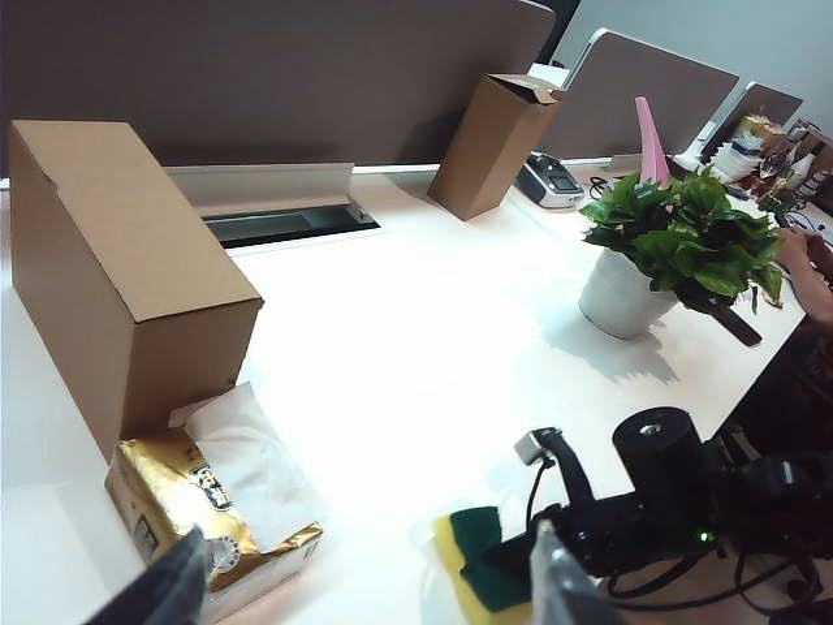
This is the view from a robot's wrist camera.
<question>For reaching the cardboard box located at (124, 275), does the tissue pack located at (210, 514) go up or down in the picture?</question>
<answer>Up.</answer>
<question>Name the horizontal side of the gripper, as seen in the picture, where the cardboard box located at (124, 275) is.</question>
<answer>Left.</answer>
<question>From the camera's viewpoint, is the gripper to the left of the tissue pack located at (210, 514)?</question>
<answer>No.</answer>
